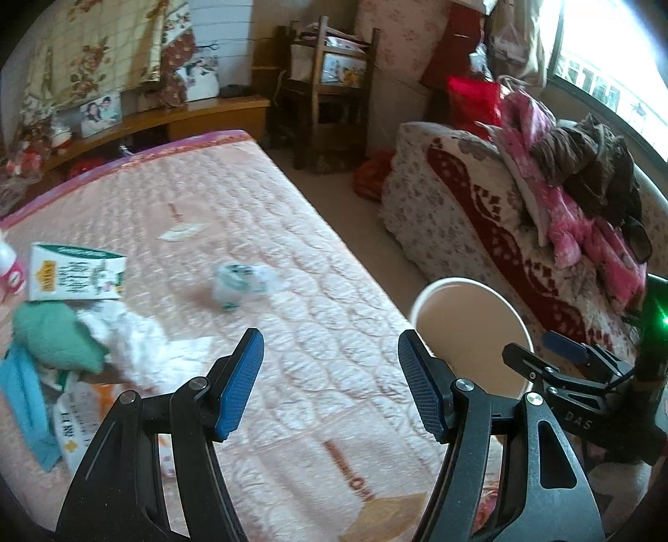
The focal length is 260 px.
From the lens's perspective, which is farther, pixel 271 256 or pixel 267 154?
pixel 267 154

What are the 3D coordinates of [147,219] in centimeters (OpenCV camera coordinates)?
(-26.6, -7.7, 29.9)

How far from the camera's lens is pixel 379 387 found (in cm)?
19.8

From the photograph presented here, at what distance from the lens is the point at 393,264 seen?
3.118ft

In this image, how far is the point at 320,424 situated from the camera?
0.565 ft

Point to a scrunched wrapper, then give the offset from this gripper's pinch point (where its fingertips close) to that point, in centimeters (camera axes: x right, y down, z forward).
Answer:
[236,284], offset (-8.3, -2.5, 8.8)

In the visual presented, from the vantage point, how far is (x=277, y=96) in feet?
4.276

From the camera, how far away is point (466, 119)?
2.348ft

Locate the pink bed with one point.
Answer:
[292, 292]

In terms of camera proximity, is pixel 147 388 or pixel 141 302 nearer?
pixel 147 388

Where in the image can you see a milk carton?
(75, 278)

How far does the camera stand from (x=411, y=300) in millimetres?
849

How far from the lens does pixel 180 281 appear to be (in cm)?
24.0

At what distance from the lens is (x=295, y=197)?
1.240 ft

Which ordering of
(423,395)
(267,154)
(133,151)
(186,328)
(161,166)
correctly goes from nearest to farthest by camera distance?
(423,395)
(186,328)
(161,166)
(133,151)
(267,154)

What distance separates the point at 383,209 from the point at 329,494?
99.9cm

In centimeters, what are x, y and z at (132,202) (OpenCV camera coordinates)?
(-32.8, -11.7, 32.3)

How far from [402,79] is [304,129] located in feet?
2.239

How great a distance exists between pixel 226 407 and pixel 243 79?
5.587ft

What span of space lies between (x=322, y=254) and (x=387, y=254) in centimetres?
72.7
